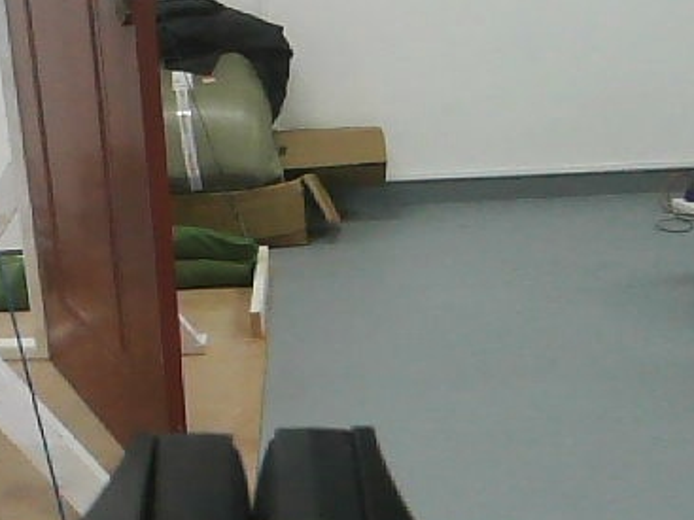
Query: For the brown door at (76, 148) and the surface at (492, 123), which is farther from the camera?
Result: the surface at (492, 123)
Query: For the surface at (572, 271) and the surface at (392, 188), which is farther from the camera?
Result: the surface at (392, 188)
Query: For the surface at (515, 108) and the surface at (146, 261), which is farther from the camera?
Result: the surface at (515, 108)
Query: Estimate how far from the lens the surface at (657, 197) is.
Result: about 13.2ft
